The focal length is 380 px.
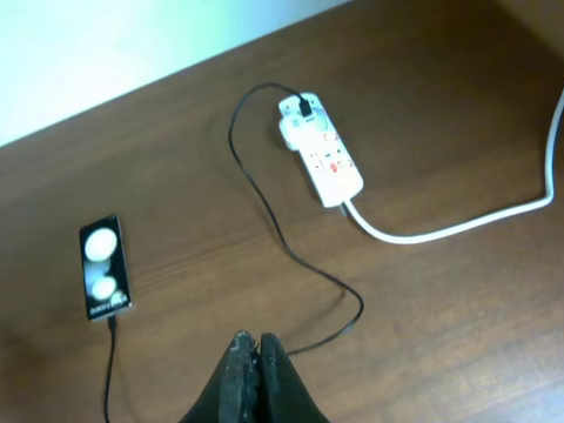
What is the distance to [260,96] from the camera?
690 mm

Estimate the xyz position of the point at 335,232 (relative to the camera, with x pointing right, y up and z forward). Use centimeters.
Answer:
(7.5, -2.9, 54.9)

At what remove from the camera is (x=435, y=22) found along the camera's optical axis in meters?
0.70

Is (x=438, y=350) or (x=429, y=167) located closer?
(x=438, y=350)

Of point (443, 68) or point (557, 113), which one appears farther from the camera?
point (443, 68)

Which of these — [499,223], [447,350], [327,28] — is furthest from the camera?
[327,28]

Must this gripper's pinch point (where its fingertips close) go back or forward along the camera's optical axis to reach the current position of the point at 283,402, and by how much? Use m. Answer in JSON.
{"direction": "back", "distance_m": 0.035}

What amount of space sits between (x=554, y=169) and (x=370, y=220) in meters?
0.26

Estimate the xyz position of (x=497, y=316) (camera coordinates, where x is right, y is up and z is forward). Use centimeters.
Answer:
(25.6, -12.5, 46.9)

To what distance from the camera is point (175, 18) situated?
664 millimetres

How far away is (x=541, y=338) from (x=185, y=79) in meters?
0.70

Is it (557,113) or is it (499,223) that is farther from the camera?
(557,113)

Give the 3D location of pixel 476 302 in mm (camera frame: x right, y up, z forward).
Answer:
(237, -111, 480)

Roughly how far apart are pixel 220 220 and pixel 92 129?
13.92 inches

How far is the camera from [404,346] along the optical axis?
0.47 m

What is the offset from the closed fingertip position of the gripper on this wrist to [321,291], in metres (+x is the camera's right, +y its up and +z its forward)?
(0.058, -0.073, 0.420)

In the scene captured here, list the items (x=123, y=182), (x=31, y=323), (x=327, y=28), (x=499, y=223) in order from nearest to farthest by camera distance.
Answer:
(x=499, y=223), (x=31, y=323), (x=123, y=182), (x=327, y=28)

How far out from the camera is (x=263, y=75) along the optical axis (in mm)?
712

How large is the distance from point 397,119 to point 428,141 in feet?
0.20

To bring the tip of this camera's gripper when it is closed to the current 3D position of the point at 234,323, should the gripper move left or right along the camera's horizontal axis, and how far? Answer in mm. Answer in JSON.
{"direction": "left", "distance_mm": 59}

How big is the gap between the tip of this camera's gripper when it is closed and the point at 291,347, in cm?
41.7

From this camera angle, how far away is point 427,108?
62.0 centimetres

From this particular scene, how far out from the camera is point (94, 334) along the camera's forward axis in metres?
0.53

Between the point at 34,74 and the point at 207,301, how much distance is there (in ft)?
1.69

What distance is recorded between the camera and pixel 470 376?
44.6cm

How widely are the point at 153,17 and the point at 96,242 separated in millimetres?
400

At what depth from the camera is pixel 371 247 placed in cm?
53.1
